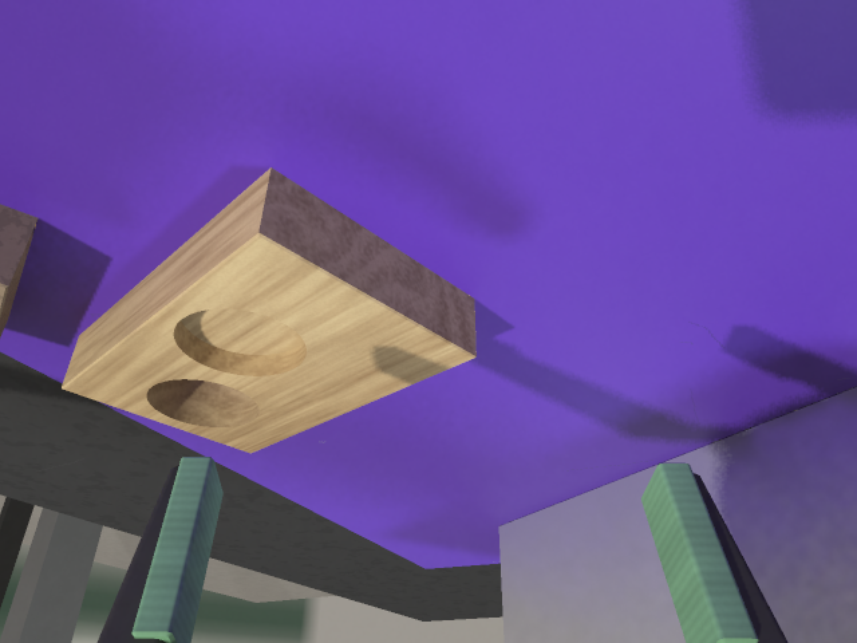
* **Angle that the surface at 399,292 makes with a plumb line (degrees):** 0
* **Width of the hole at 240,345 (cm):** 3.6
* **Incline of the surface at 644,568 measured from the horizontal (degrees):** 90
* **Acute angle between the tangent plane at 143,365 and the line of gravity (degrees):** 90
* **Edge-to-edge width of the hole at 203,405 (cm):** 3.6
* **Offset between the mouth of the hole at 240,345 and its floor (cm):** 0.7
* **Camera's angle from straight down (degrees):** 57
